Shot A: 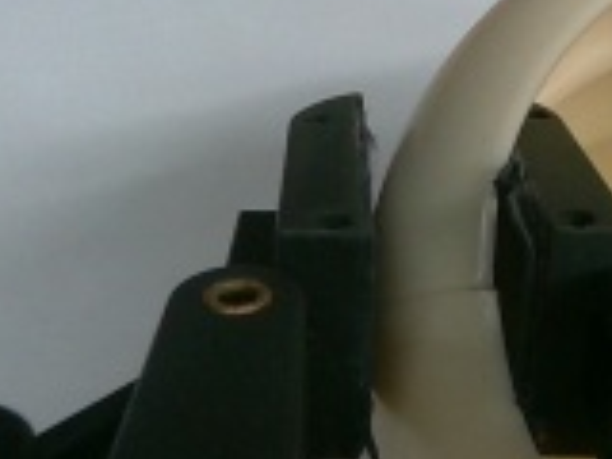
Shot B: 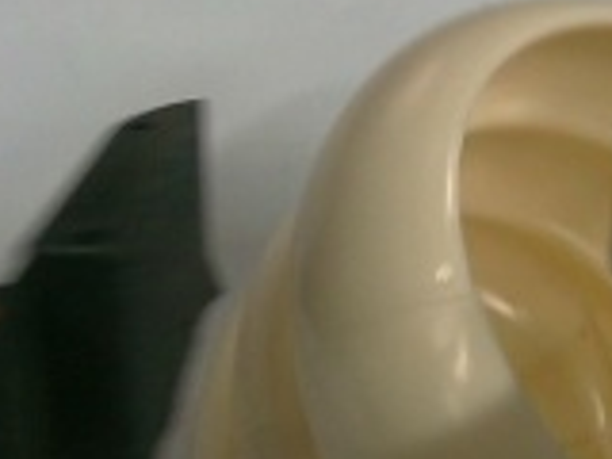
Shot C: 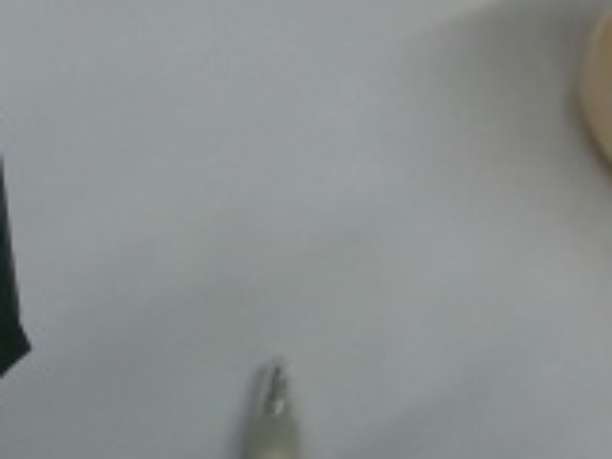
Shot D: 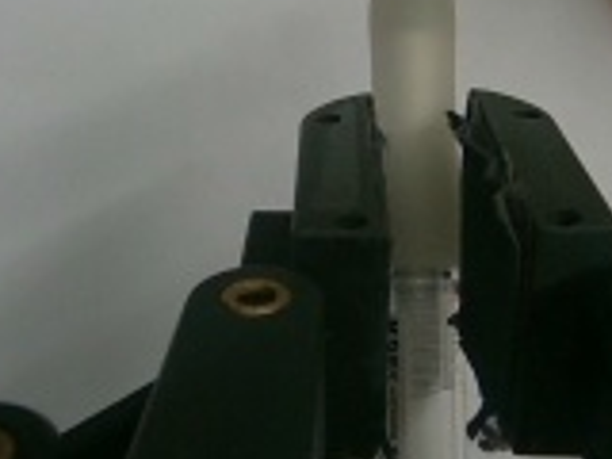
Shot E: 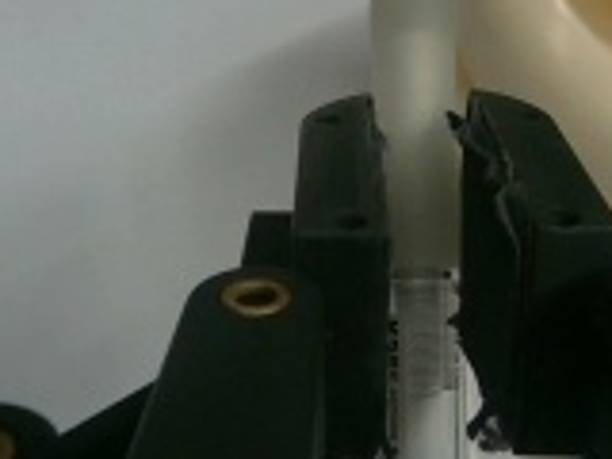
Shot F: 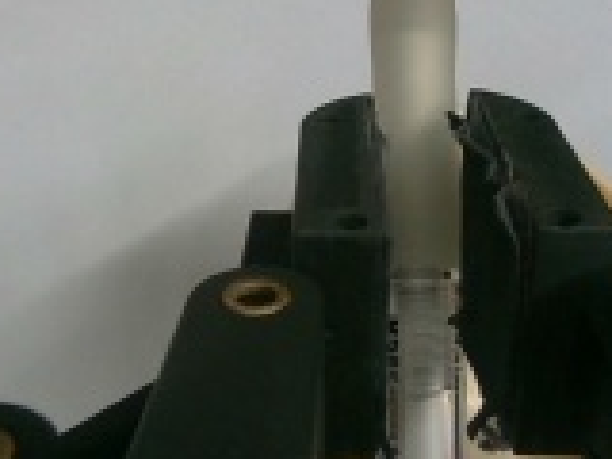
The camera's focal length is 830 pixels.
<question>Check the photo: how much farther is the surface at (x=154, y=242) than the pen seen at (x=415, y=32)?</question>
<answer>0.186 meters</answer>
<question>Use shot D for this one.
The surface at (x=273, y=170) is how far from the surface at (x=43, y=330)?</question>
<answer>0.058 meters</answer>
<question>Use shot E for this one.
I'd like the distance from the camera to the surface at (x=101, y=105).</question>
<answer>0.249 meters</answer>
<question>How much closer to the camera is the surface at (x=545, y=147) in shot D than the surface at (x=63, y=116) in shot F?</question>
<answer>0.204 meters</answer>
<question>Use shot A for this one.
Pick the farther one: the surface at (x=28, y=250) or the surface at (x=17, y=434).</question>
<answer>the surface at (x=28, y=250)</answer>
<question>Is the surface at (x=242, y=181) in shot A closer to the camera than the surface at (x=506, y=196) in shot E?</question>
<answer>no</answer>
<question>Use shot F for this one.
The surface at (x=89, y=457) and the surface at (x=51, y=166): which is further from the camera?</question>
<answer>the surface at (x=51, y=166)</answer>
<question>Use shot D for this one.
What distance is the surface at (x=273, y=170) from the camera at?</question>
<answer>0.185 meters</answer>
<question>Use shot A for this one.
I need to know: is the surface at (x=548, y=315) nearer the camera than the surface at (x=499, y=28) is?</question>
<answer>yes</answer>
